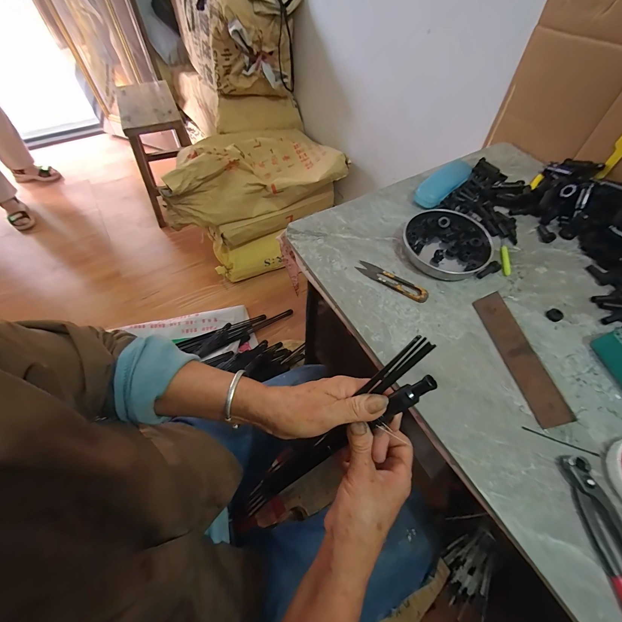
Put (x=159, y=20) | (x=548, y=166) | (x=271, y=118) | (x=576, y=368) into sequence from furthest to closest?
(x=159, y=20) → (x=271, y=118) → (x=548, y=166) → (x=576, y=368)

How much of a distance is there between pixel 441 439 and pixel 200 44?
67.82 inches

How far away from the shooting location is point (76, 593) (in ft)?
0.544

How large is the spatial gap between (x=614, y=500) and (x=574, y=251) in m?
0.395

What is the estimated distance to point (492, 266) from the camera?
1.543 ft

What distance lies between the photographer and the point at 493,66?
1250 millimetres

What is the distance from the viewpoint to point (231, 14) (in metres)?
1.076

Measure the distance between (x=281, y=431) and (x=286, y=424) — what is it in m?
0.014

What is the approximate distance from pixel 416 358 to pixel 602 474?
285mm

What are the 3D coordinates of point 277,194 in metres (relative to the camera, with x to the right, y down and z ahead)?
(-0.139, -0.479, 1.189)

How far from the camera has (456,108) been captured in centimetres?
127.3

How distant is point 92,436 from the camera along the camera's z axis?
0.209 meters

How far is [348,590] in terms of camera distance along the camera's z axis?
230 mm

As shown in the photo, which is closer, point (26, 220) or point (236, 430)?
point (236, 430)

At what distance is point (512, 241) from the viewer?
0.510 metres

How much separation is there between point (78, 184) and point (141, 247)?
0.958 meters

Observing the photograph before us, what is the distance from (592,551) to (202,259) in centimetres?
155.8

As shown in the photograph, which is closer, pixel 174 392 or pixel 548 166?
pixel 174 392

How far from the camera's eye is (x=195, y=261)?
150.3 centimetres

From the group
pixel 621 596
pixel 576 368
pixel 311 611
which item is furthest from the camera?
pixel 576 368

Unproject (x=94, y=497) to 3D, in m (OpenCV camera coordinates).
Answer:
(-0.149, 0.128, 0.199)

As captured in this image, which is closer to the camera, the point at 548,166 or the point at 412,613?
the point at 548,166

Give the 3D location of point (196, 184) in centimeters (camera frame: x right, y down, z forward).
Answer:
(-41.0, -45.3, 103.7)
